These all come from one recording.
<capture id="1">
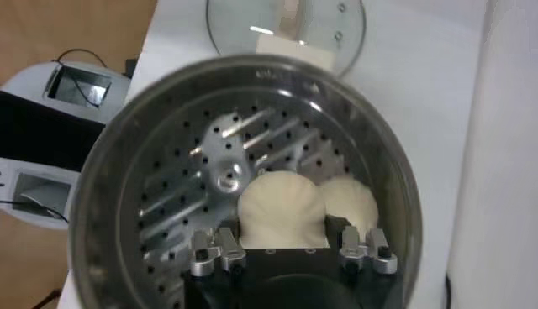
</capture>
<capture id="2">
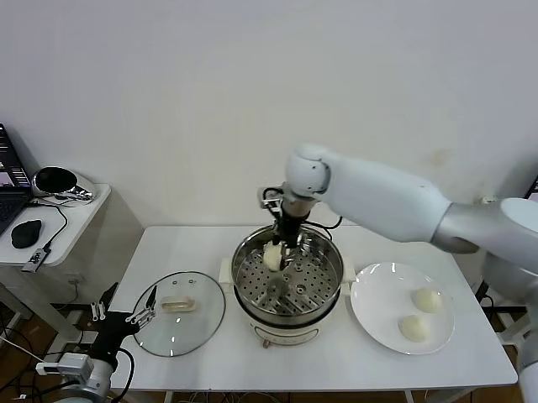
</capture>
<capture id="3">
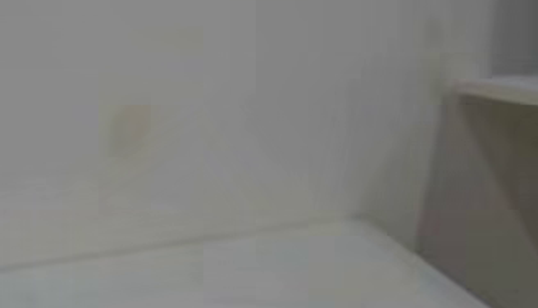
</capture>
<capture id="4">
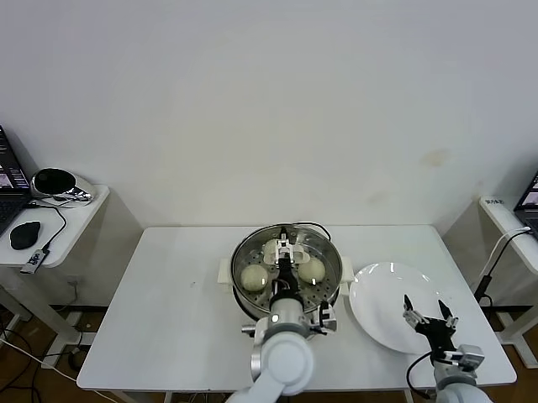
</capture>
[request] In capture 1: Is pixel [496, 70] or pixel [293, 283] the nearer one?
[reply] Pixel [293, 283]
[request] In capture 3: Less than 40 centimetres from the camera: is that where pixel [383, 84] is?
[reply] No
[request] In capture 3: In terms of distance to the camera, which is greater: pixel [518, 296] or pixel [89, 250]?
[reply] Pixel [518, 296]
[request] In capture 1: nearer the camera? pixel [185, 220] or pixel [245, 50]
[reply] Pixel [185, 220]
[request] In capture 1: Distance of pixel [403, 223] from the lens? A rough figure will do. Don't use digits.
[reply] Twenty-six centimetres
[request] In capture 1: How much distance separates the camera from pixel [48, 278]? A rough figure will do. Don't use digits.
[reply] One hundred nine centimetres
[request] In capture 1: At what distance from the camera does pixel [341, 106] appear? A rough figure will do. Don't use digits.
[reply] Twenty-eight centimetres
